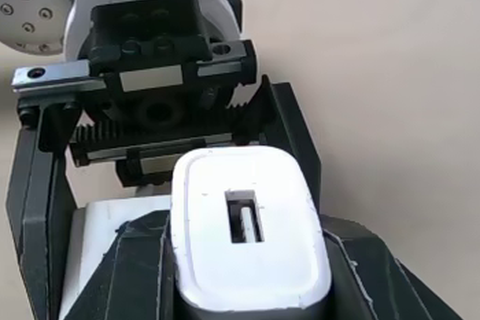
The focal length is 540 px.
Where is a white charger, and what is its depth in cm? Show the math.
Position in the image: (248, 247)
Edge pixels: (181, 310), (323, 302)
Size in pixels = √((323 − 181)² + (310 − 302)²) = 142 px
True size ≈ 1.9 cm
Distance = focal length × true size ÷ size in pixels = 540 × 1.9 ÷ 142 = 7.2 cm
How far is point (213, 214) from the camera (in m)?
0.082
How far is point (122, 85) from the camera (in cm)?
15.0
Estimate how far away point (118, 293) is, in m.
0.069
